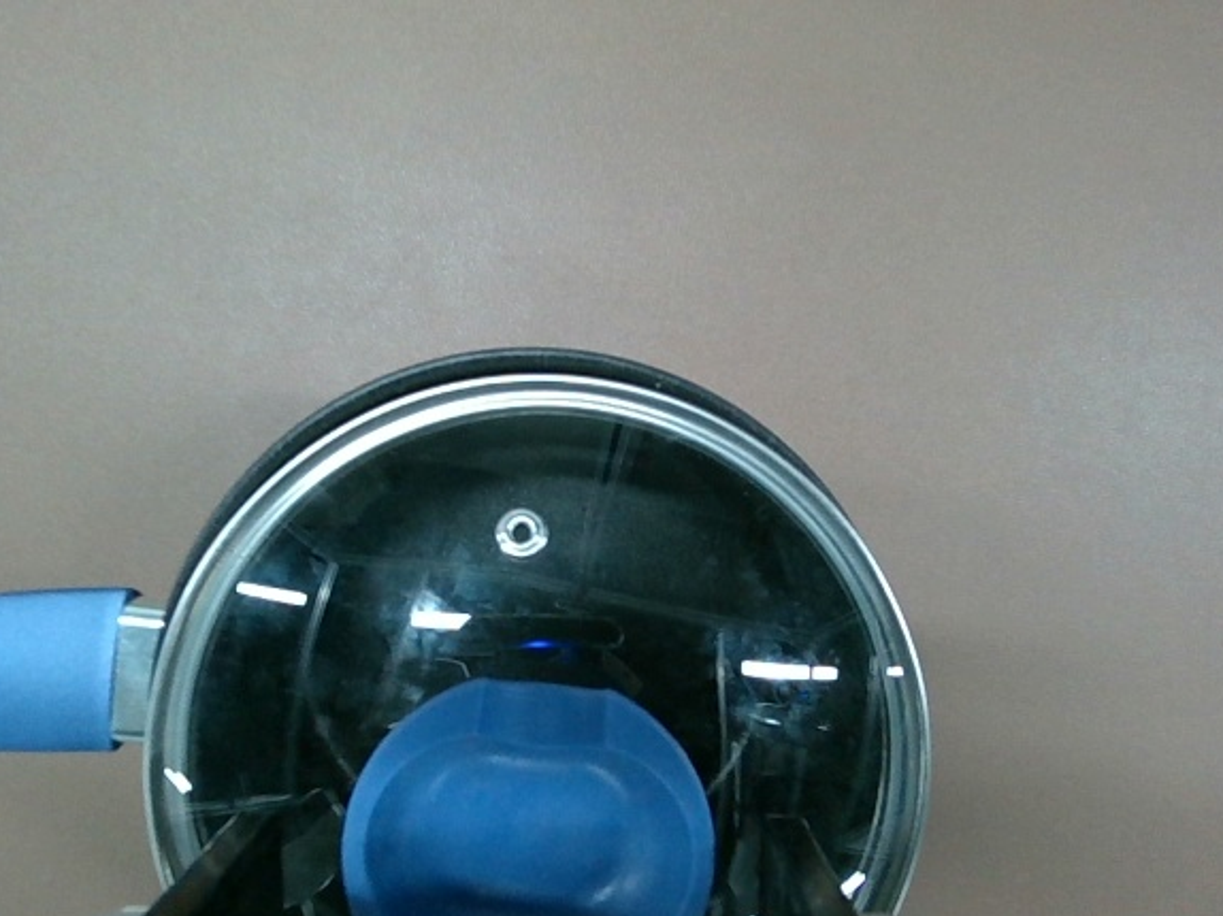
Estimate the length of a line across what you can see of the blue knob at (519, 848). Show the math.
Physical size: about 6.1 cm
Endpoints: (341, 843), (714, 855)
Size in pixels = sqrt((714 - 341)^2 + (855 - 843)^2) = 373 px
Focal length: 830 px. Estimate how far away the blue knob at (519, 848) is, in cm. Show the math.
Depth = focal length * physical size / size in pixels = 830 * 6.1 / 373 = 13.6 cm
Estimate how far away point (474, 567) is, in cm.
16.8
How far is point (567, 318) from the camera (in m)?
0.258
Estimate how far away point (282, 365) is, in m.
0.256
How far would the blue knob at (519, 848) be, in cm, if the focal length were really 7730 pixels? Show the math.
Depth = focal length * physical size / size in pixels = 7730 * 6.1 / 373 = 126.4 cm
